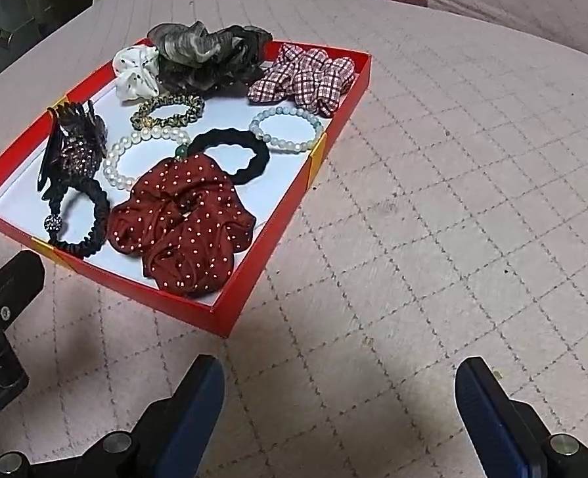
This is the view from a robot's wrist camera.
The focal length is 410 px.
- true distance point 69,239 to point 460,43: 44.3 centimetres.
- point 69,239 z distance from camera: 24.4 centimetres.
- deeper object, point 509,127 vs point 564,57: Point 564,57.
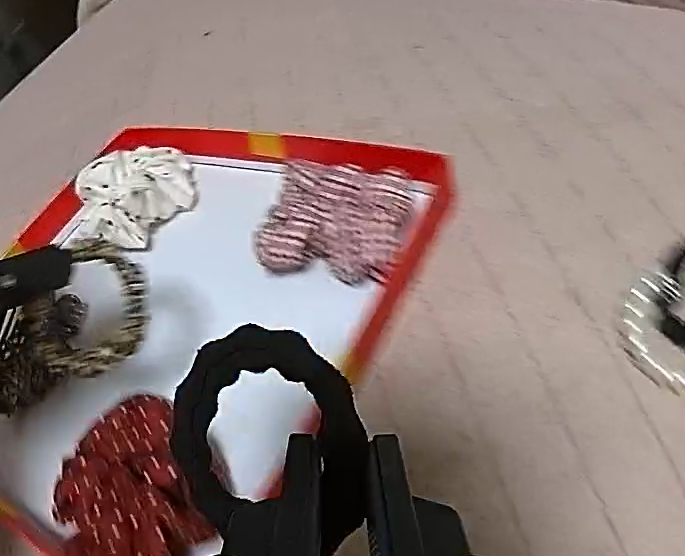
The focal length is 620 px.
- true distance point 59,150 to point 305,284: 34.3 centimetres.
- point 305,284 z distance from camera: 31.6 centimetres.
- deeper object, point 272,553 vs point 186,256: Point 186,256.
